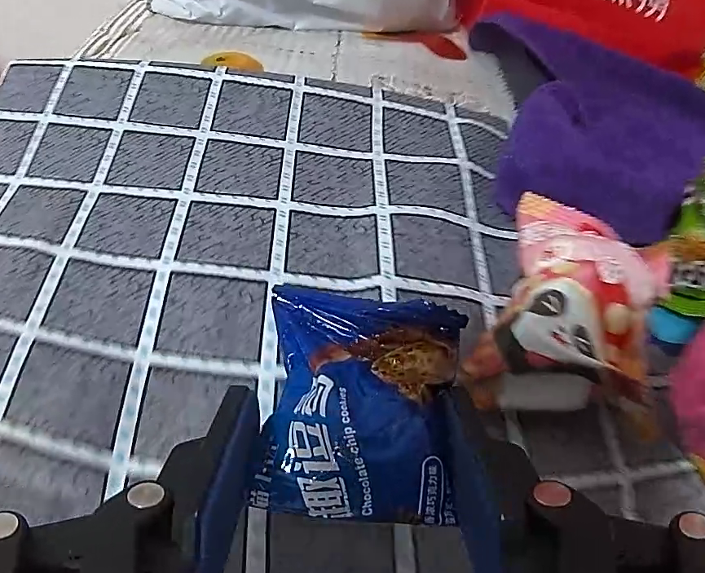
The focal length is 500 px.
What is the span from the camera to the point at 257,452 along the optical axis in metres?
0.106

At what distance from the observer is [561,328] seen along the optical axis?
14.8 cm

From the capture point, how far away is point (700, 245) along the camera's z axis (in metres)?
0.176

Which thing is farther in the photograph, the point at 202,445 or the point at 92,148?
the point at 92,148

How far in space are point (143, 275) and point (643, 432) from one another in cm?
20.2

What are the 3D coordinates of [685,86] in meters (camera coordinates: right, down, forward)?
(0.303, -0.178, 0.355)

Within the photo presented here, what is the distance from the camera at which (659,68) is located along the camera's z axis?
1.151 ft

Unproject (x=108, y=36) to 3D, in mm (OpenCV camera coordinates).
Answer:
(-177, -181, 301)

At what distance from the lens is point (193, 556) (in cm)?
6.5

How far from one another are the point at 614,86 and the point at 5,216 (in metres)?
0.429

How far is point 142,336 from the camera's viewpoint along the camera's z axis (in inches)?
6.33

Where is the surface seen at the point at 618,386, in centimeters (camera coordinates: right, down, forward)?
(8.9, 3.4, 14.9)

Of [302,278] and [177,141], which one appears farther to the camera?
[177,141]

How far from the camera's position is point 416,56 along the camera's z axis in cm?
33.2

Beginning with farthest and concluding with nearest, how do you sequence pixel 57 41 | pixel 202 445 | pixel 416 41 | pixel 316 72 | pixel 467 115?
pixel 57 41
pixel 416 41
pixel 316 72
pixel 467 115
pixel 202 445

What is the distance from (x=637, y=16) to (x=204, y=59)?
35.3 cm

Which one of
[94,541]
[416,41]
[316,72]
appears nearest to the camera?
[94,541]

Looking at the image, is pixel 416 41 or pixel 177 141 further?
pixel 416 41

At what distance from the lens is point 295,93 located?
0.247 meters

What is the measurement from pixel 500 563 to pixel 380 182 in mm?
184

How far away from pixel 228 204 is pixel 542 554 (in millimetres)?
179

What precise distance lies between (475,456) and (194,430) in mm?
92

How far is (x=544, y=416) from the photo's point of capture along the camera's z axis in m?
0.167
